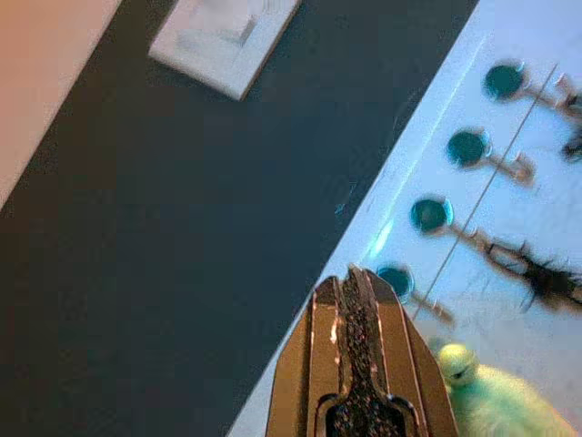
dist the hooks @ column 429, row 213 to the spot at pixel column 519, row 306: 0.06 metres
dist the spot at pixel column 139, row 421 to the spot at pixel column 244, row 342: 0.09 metres
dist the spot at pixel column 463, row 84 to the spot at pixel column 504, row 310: 0.13 metres
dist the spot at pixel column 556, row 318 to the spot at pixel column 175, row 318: 0.22 metres
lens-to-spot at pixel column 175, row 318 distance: 0.24 metres
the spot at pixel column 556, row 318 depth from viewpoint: 0.18 metres
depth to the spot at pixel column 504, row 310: 0.19 metres
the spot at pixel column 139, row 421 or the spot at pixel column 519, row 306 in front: The spot at pixel column 519, row 306
